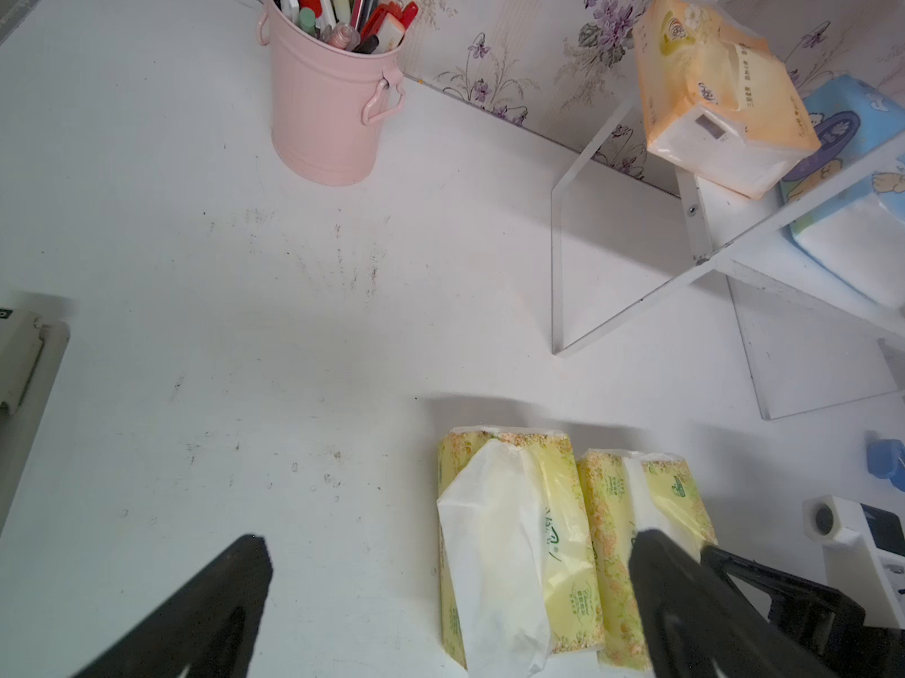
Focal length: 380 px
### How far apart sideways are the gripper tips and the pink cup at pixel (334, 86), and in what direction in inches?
left 3.3 inches

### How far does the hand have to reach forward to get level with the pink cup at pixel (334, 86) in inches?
about 9.7 inches

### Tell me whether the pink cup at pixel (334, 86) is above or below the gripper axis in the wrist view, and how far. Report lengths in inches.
up 4.4 inches

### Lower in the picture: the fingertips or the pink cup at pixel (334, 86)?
the fingertips

